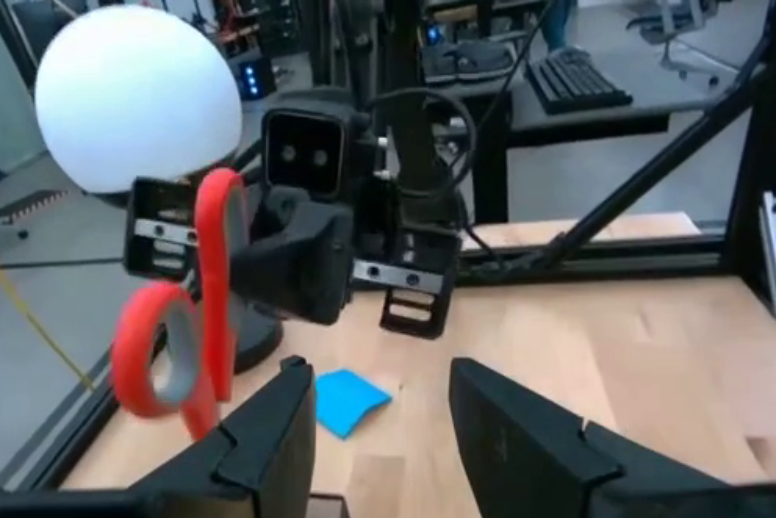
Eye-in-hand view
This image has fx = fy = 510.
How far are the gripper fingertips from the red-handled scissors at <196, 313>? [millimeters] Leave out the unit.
75
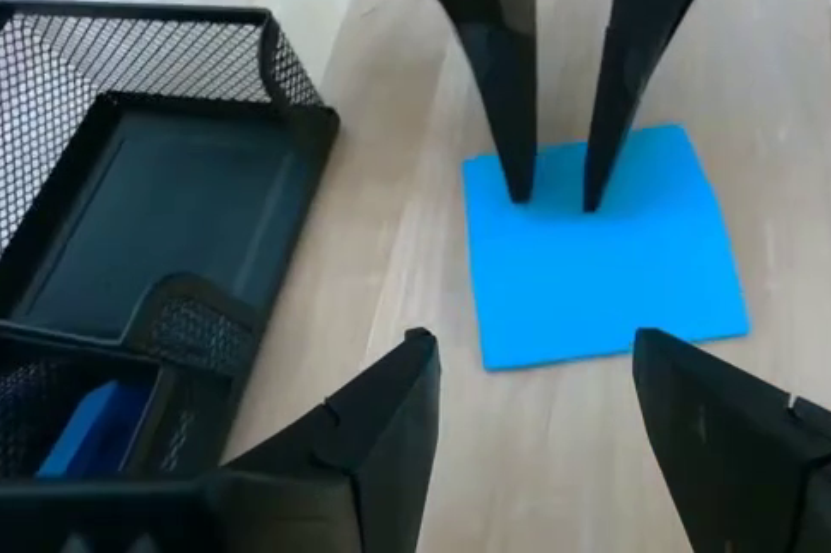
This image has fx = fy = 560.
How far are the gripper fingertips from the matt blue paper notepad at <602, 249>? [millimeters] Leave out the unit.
72
